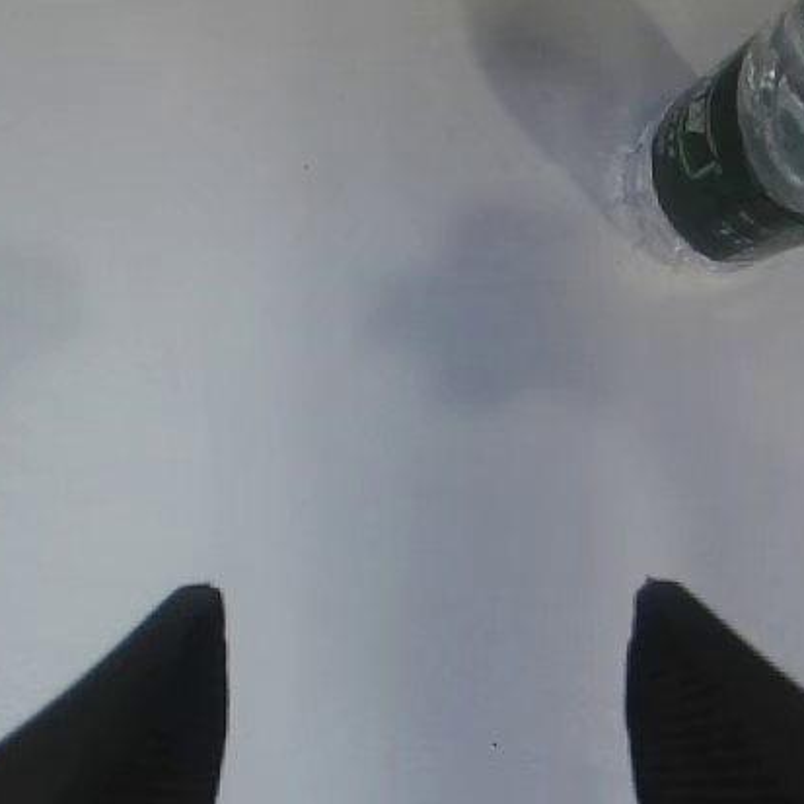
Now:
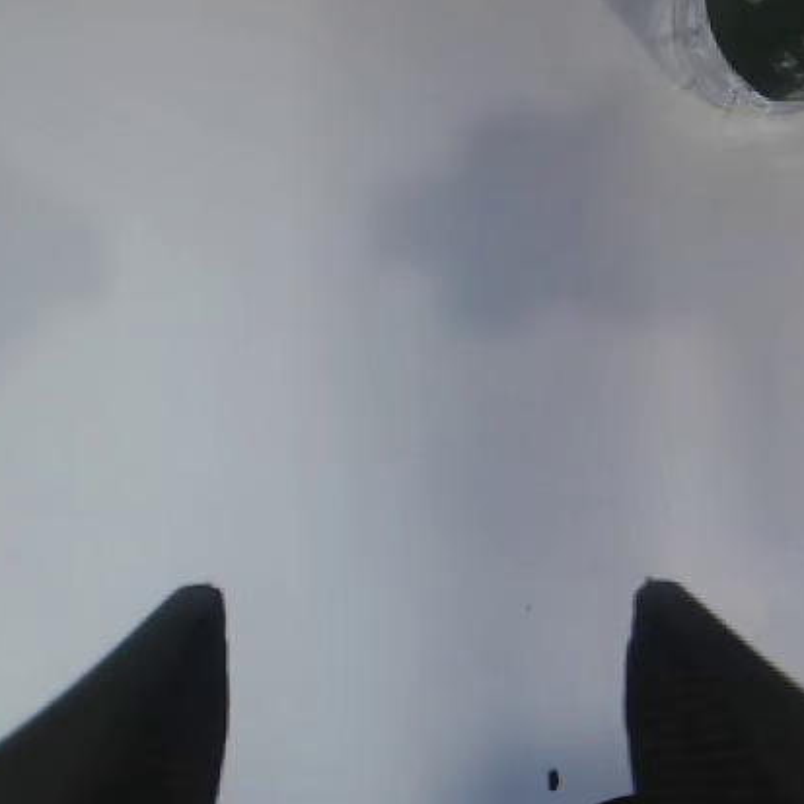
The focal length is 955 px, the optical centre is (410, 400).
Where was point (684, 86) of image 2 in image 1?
[635, 243]
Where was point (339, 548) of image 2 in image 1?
[306, 680]
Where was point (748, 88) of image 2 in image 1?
[692, 249]
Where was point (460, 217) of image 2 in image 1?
[427, 359]
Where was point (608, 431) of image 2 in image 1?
[568, 564]
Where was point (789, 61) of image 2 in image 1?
[727, 229]
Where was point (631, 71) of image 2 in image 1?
[586, 228]
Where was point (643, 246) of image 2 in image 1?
[599, 388]
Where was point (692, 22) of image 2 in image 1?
[640, 187]
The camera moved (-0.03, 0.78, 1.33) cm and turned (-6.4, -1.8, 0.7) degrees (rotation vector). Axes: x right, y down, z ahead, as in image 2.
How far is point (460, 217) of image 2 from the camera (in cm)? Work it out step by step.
Same point in image 1: (427, 359)
Lens distortion: small
Corrected for the turn = (427, 359) rotated by (6.4, 1.8, -0.7) degrees = (456, 251)
Shift in y = 251 - 217 = 34 px
Pixels from centre = 251 - 400 = -149 px
Depth = (focal length × move down - pixels from centre × move ahead) / shift = (955 × 0.78 - (-149) × 1.33) / 34 = (744.9 - (-198.17)) / 34 = 943.07 / 34 = 27.7 cm
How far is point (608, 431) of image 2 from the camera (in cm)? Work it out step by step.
Same point in image 1: (568, 564)
Lens distortion: small
Corrected for the turn = (568, 564) rotated by (6.4, 1.8, -0.7) degrees = (598, 454)
Shift in y = 454 - 431 = 23 px
Pixels from centre = 454 - 400 = 54 px
Depth = (focal length × move down - pixels from centre × move ahead) / shift = (955 × 0.78 - 54 × 1.33) / 23 = (744.9 - 71.82) / 23 = 673.08 / 23 = 29.3 cm
